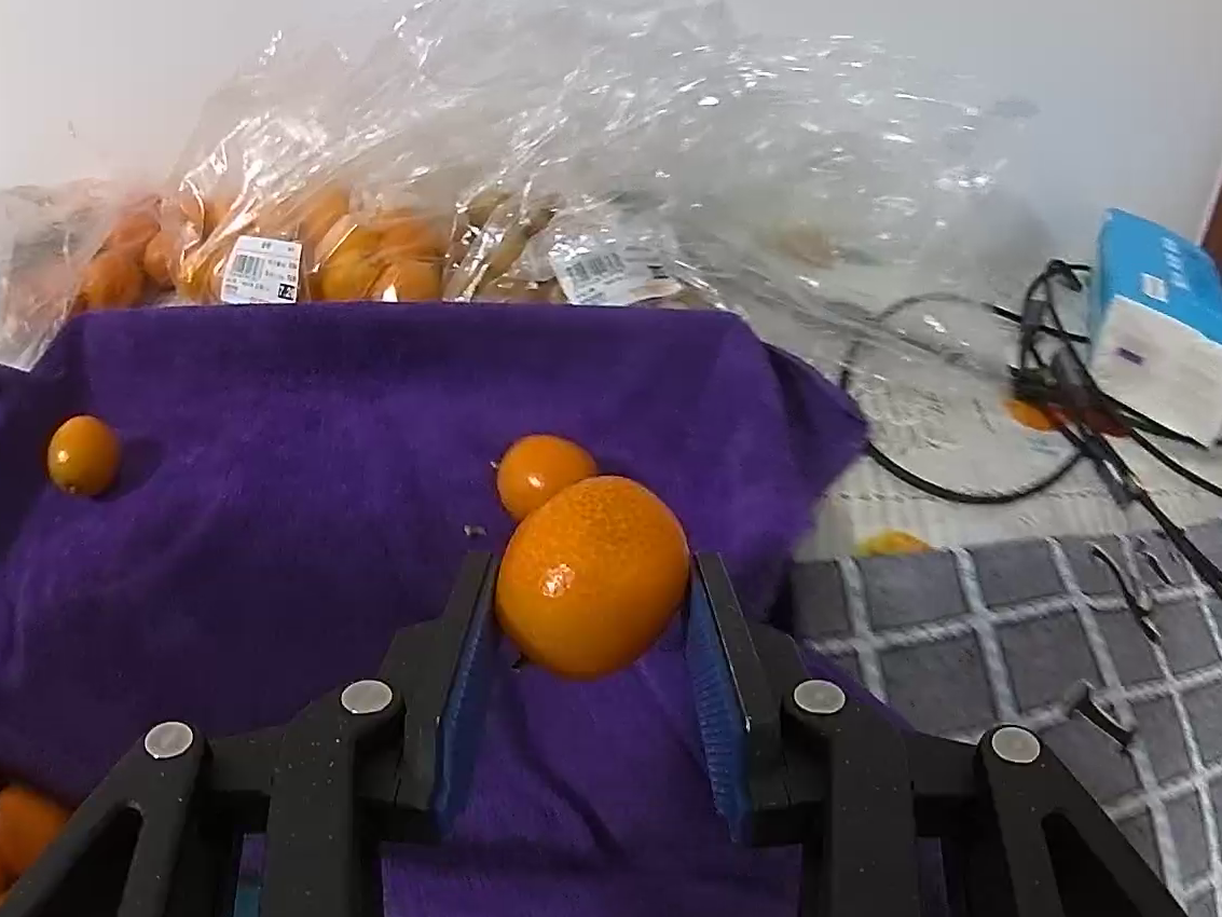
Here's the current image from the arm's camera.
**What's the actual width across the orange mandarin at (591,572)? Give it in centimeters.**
3.4 cm

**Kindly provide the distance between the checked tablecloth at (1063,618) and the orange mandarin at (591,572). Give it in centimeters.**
18.2 cm

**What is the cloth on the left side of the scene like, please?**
A plain purple cloth

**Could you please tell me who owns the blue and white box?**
I can't tell from the photo

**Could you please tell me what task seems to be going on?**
Picking up an orange fruit

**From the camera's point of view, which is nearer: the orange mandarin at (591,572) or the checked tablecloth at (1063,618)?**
the orange mandarin

